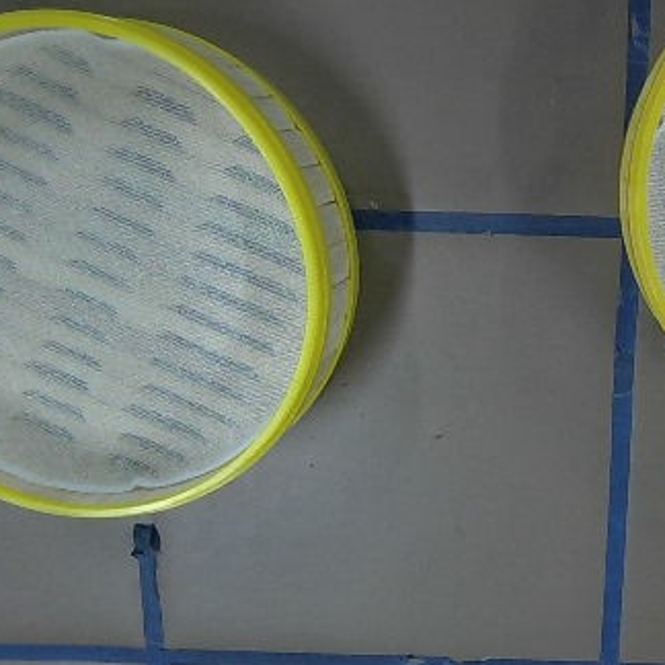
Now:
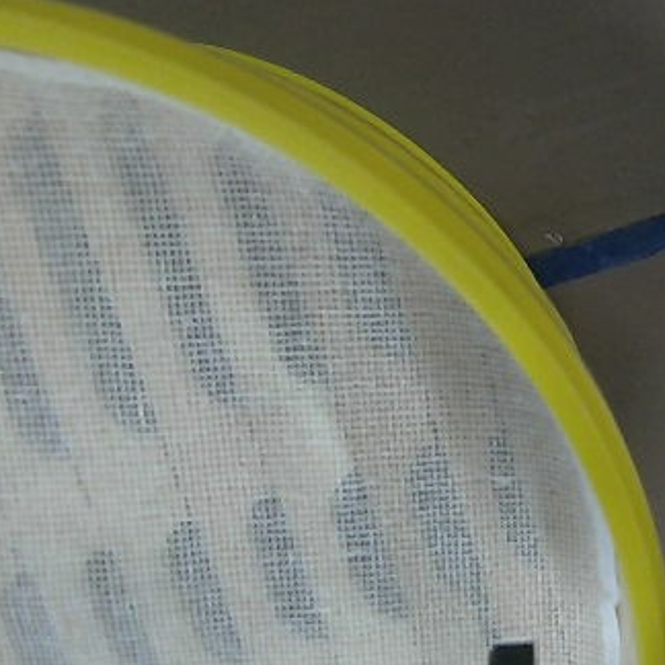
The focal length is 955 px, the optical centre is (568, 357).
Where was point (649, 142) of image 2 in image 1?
[438, 171]
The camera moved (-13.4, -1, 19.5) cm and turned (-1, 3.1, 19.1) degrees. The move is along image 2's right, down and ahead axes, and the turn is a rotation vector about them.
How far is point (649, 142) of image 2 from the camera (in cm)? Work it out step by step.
In image 1: (438, 171)
Lens distortion: small
Without the rotation = (438, 171) rotated by (1, -3.1, -19.1) degrees = (328, 214)
Disparity in x = 328 − 649 = -321 px
Pixels from centre = 328 − 568 = -240 px
Depth = (focal length × move right − pixels from centre × move ahead) / disparity = (955 × (-13.4) − (-240) × 19.5) / (-321) = (-12797 − (-4680)) / (-321) = -8117 / (-321) = 25.3 cm
